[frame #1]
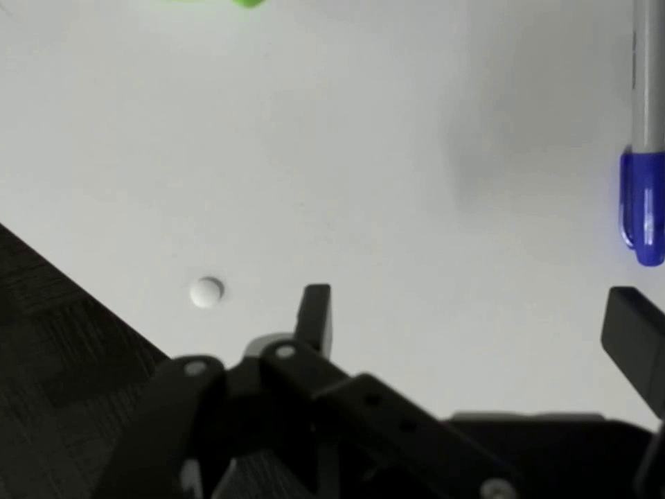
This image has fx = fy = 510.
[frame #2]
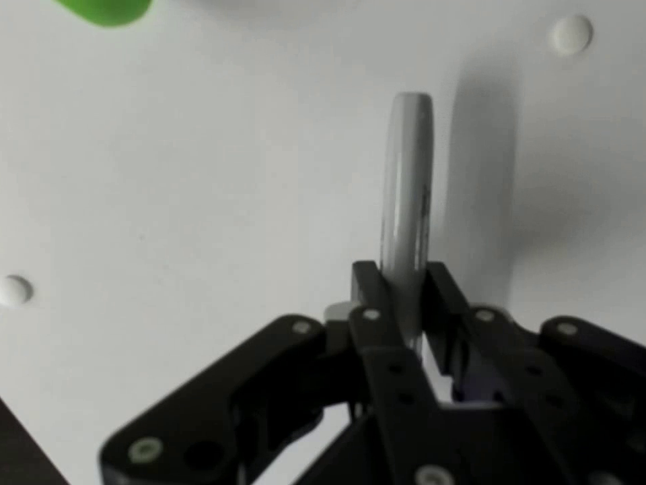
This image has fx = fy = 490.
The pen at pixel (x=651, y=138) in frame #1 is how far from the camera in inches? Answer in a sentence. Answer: The pen at pixel (x=651, y=138) in frame #1 sits about 8.0 inches away.
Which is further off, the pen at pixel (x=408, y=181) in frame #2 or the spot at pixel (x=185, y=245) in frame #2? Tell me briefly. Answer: Farther: the spot at pixel (x=185, y=245) in frame #2
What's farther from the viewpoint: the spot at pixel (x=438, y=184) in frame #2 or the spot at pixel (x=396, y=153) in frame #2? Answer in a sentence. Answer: The spot at pixel (x=438, y=184) in frame #2 is further away.
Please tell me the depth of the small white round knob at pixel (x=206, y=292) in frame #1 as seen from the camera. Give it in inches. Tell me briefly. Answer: Somewhere near 8.8 inches.
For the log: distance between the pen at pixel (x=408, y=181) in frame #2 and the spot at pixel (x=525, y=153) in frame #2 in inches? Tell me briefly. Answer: About 2.4 inches, straight-line.
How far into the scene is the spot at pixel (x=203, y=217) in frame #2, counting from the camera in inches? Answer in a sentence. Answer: The spot at pixel (x=203, y=217) in frame #2 sits about 7.3 inches away.
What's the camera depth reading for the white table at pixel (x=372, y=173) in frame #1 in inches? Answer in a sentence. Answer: I'd say 8.5 inches.
